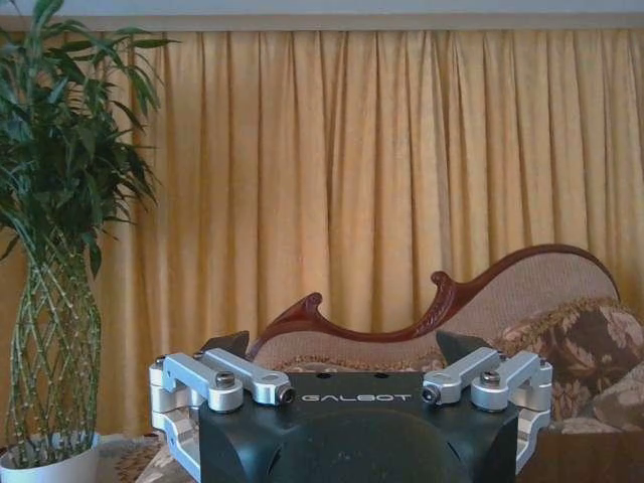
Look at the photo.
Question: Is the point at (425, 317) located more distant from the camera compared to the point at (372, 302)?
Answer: No.

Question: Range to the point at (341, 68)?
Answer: 7.5 feet.

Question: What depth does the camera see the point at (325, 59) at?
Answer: 7.5 feet.

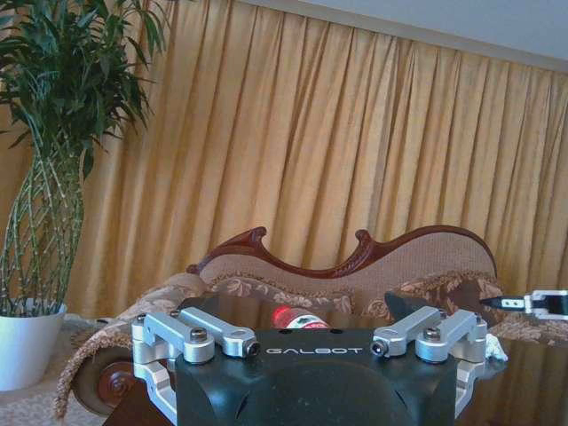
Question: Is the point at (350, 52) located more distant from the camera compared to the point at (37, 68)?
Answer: Yes.

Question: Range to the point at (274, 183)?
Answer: 7.8 feet.

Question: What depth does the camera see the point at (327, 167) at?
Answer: 8.0 feet.

